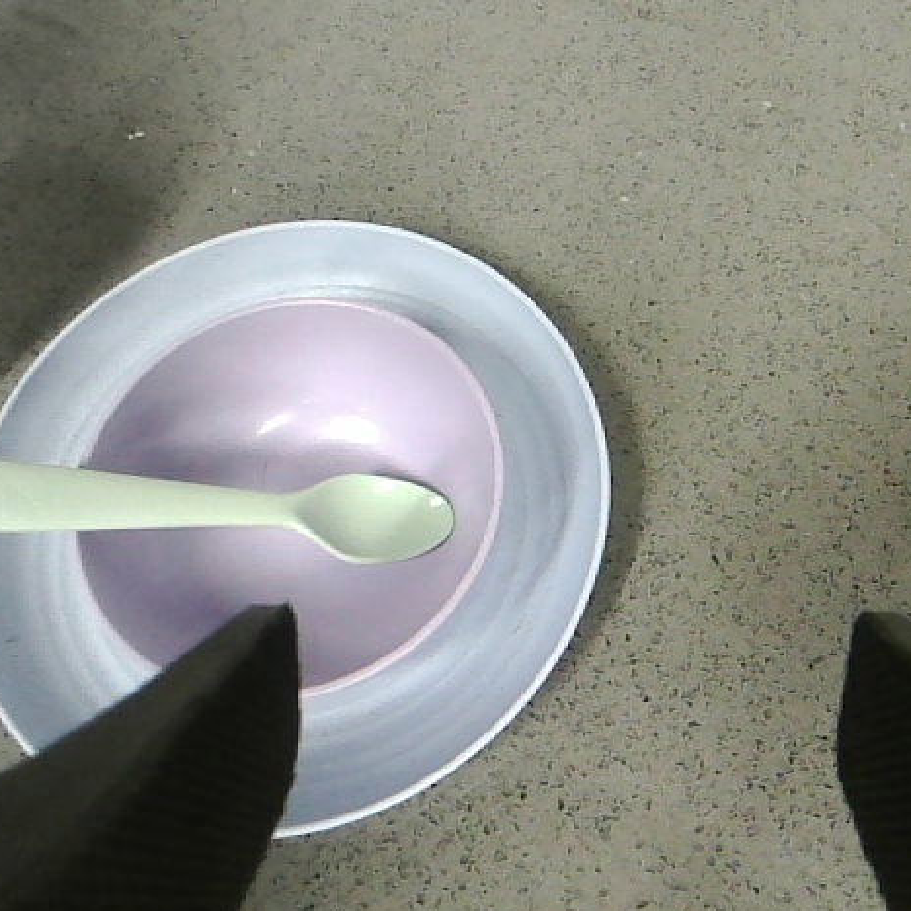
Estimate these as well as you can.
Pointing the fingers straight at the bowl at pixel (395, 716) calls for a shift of 0.060 m to the left and 0.129 m down.
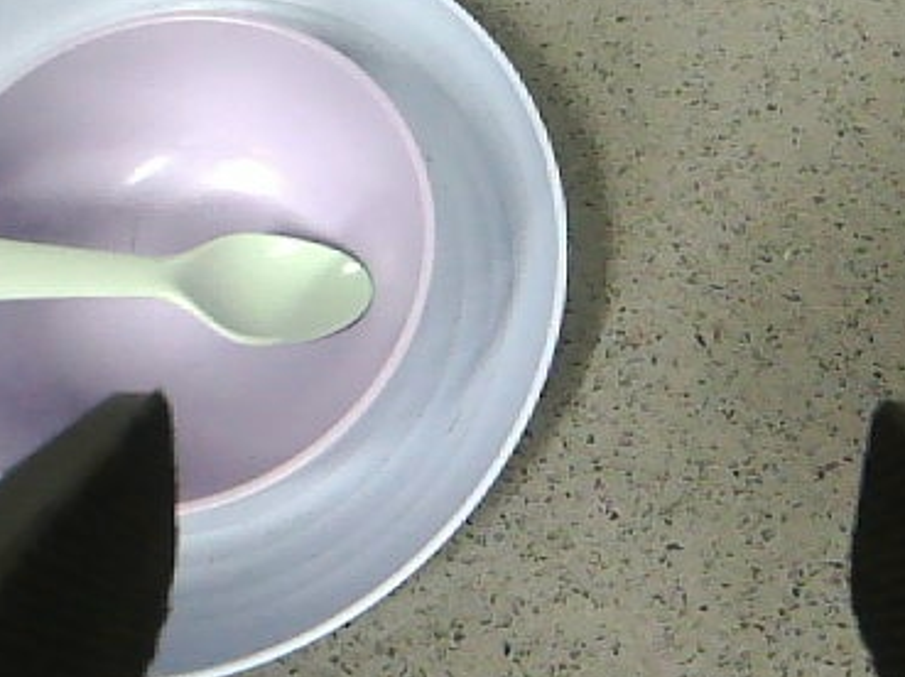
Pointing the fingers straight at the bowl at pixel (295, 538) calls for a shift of 0.060 m to the left and 0.131 m down.
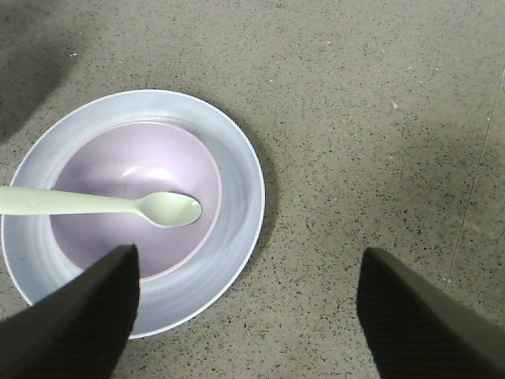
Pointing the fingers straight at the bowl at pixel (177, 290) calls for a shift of 0.060 m to the left and 0.129 m down.
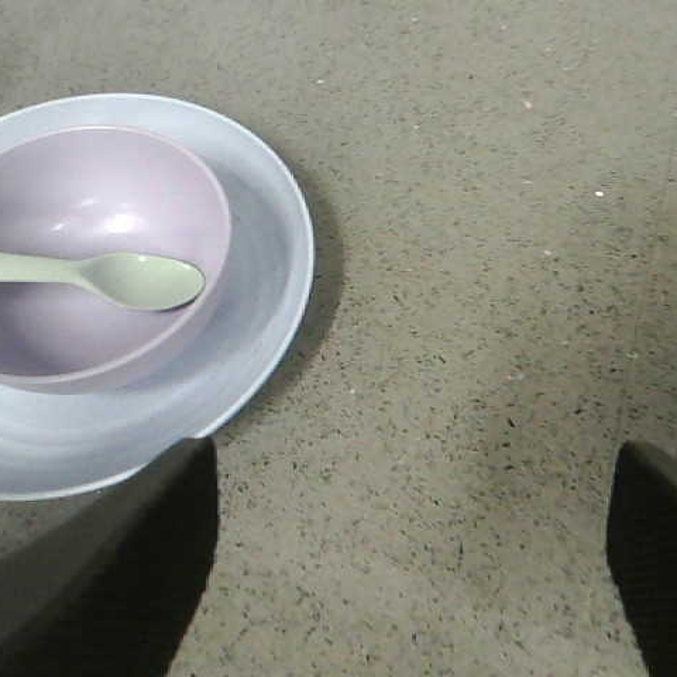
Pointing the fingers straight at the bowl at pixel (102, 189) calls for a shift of 0.158 m to the left and 0.002 m up.
